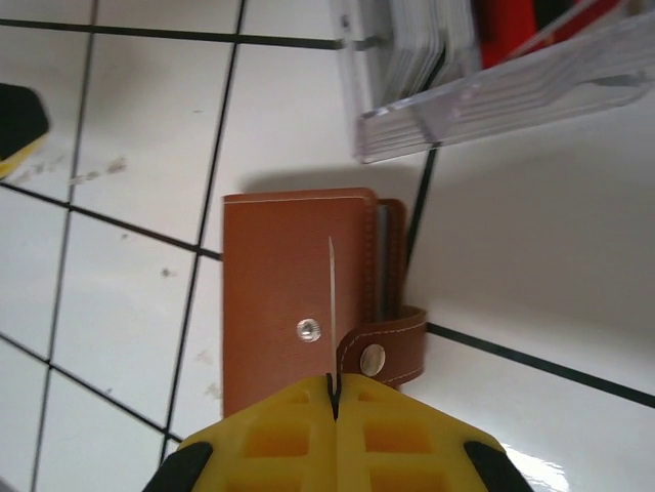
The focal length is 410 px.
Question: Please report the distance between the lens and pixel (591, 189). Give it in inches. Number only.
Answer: 5.1

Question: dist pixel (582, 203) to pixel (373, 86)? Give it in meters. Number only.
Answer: 0.087

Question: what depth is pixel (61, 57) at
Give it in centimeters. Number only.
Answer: 23.3

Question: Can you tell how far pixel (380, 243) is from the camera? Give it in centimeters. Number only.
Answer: 14.4

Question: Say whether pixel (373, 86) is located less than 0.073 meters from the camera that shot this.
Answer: no

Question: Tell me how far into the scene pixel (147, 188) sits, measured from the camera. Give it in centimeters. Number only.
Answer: 21.0

